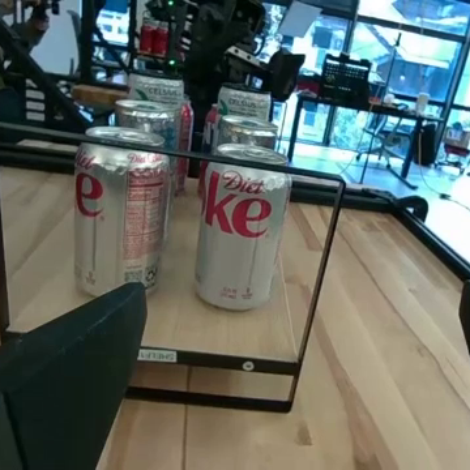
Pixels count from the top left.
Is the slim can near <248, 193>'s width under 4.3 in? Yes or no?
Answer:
Yes
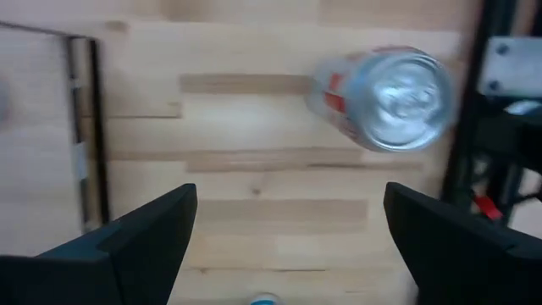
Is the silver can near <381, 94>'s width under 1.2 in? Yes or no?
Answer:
No
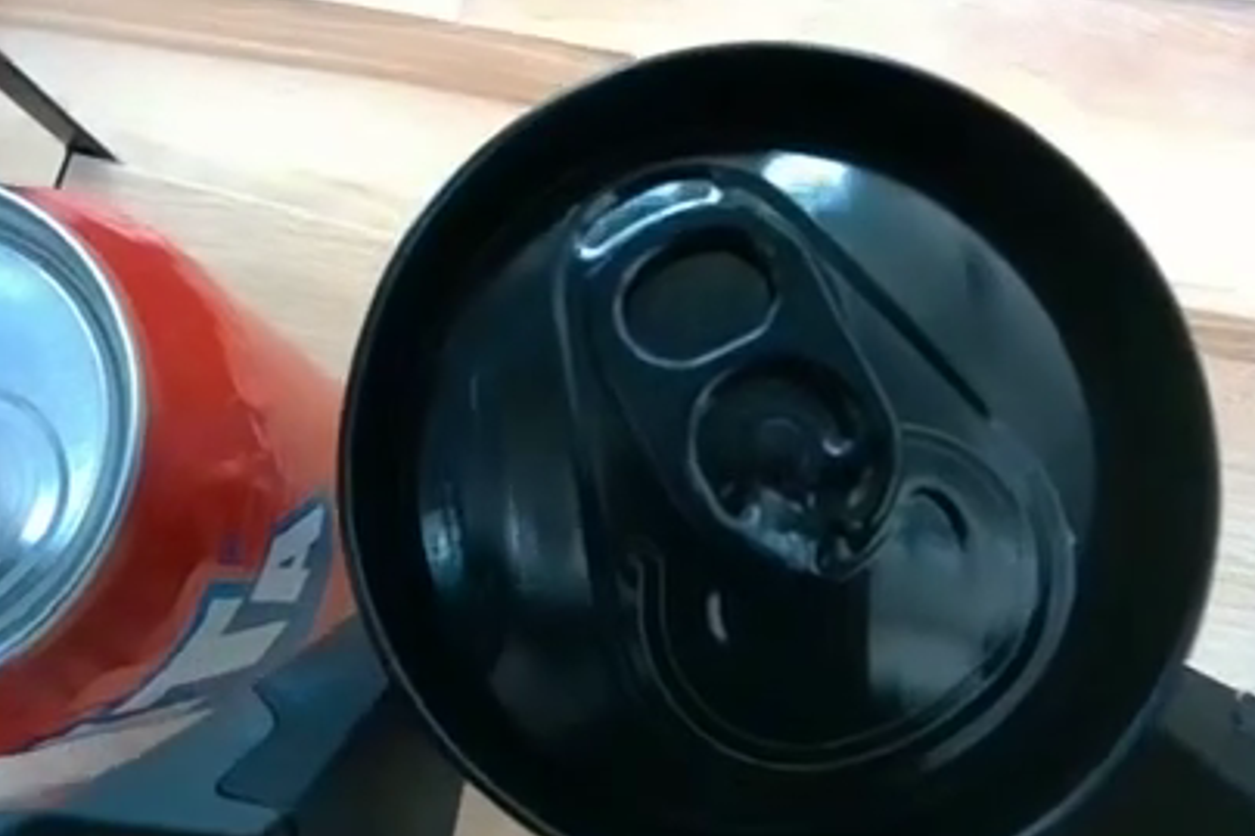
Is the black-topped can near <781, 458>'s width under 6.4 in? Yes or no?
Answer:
Yes
